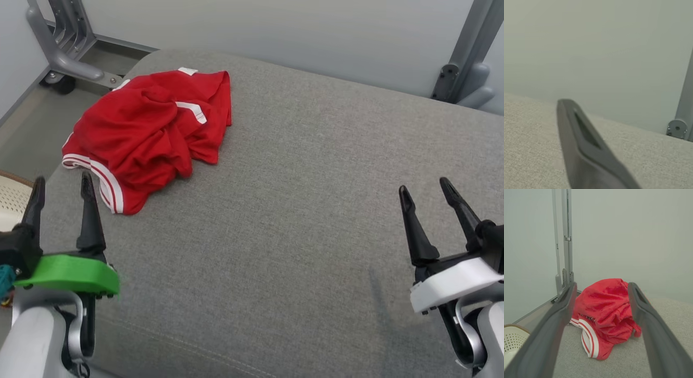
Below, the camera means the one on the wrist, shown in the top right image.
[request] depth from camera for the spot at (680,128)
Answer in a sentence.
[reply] The camera sees the spot at (680,128) at a depth of 728 millimetres.
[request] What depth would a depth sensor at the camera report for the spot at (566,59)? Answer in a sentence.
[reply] Seen from the camera, the spot at (566,59) lies at a depth of 740 millimetres.
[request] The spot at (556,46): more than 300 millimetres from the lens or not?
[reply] Yep.
